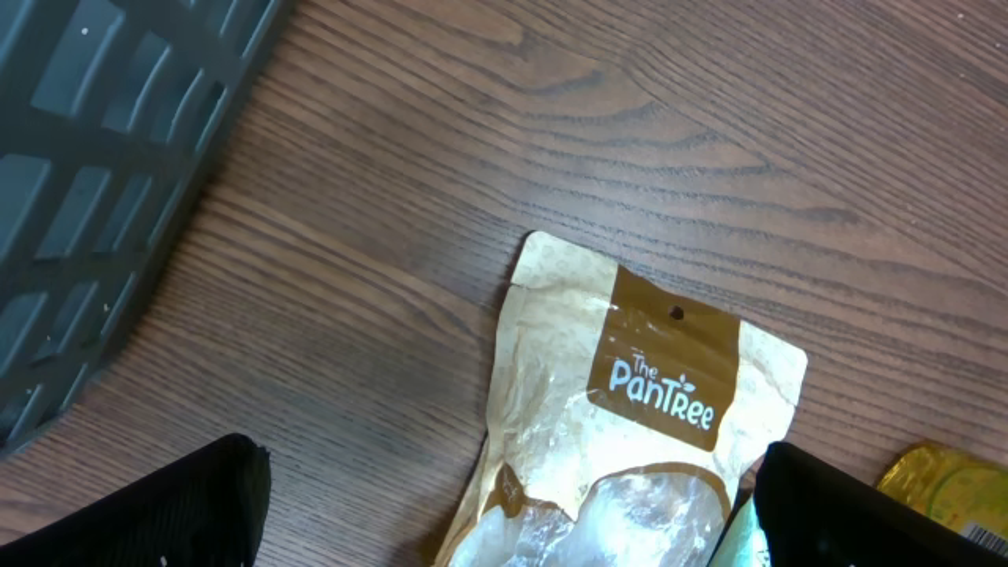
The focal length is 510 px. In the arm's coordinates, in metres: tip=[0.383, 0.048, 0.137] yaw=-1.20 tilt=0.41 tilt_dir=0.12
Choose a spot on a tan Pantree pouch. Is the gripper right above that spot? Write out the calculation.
Tan Pantree pouch: at (646, 386)
Where the gripper would land: (469, 339)
Offset right in the picture: about 0.072 m
Offset up in the picture: about -0.015 m
Picture right, in the arm's axes = (cos(yaw), sin(yaw)) = (cos(-1.20), sin(-1.20)) = (0.362, -0.932)
Picture up, in the arm's axes = (-sin(yaw), cos(yaw)) = (0.932, 0.362)
Move = offset right * picture right + offset up * picture up = 0.072 * (0.362, -0.932) + (-0.015) * (0.932, 0.362) = (0.012, -0.073) m
Goal = tip + move = (0.383, 0.048) + (0.012, -0.073) = (0.395, -0.025) m
Length of the move = sqrt(0.012^2 + (-0.073)^2) = 0.074 m
Lined up (within 0.02 m)? 0.074 >= 0.02, so no
